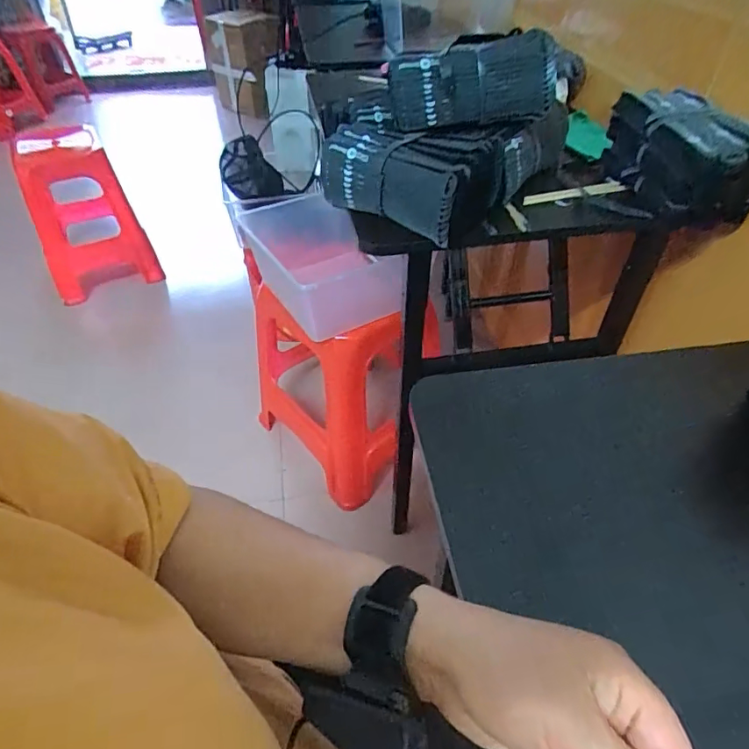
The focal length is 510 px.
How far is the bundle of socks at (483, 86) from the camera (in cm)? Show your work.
Endpoints: (388, 97), (556, 69)
Real span ~ 22.4 cm
Span in pixels = sqrt((556 - 388)**2 + (97 - 69)**2) = 170 px
Depth = focal length * real span / span in pixels = 510 * 22.4 / 170 = 67.2 cm
